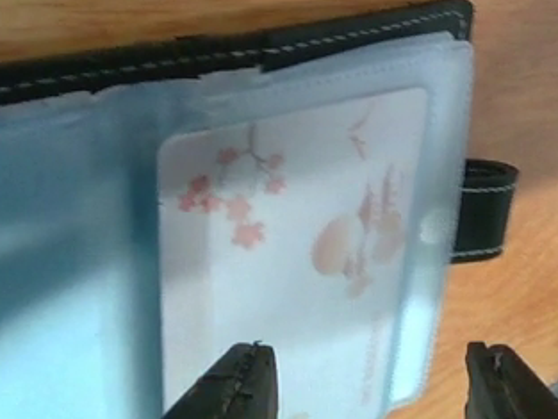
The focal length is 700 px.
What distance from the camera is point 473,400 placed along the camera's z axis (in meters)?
0.091

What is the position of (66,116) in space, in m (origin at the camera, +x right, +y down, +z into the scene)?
(-0.028, -0.013, 0.096)

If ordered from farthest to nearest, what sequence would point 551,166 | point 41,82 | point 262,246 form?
point 551,166
point 262,246
point 41,82

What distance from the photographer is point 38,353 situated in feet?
0.353

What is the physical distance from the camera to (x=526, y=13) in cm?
16.3

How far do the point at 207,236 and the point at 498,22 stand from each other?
0.297 ft

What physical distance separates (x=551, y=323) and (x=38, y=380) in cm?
20.4

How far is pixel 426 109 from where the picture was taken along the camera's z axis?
13.0 cm

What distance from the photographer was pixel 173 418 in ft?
0.248

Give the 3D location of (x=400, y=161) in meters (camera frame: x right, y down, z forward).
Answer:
(0.023, -0.009, 0.132)

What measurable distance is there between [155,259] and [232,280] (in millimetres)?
14

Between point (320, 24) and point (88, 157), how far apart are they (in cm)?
4.7

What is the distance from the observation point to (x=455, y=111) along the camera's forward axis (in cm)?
13.7

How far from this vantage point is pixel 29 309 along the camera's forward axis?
0.103m

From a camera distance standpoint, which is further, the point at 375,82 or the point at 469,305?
the point at 469,305

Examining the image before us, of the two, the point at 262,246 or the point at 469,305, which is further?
the point at 469,305

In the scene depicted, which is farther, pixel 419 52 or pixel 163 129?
pixel 419 52

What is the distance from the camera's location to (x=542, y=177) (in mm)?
205

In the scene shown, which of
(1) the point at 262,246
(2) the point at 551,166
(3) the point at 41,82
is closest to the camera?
(3) the point at 41,82

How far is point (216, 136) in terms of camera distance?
0.105m

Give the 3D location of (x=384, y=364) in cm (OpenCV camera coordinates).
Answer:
(2.4, 3.5, 16.3)

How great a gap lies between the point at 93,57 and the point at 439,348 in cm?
14.6

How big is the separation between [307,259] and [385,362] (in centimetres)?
4.7
